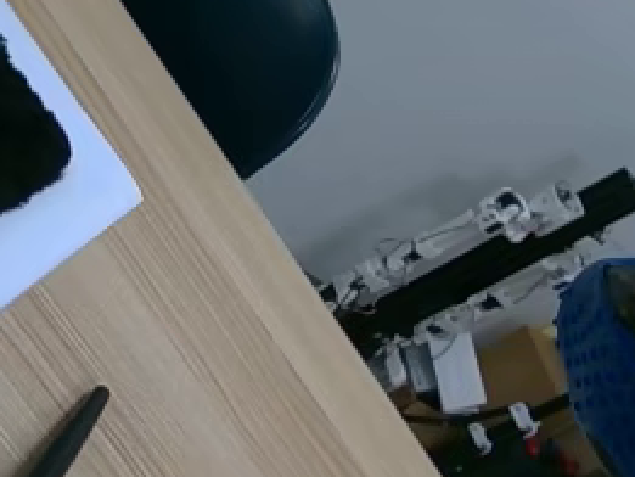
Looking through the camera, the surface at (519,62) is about 1.685 m away.
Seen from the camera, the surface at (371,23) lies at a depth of 1.613 m.
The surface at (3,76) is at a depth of 0.277 m.
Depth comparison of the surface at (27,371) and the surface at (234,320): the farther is the surface at (234,320).
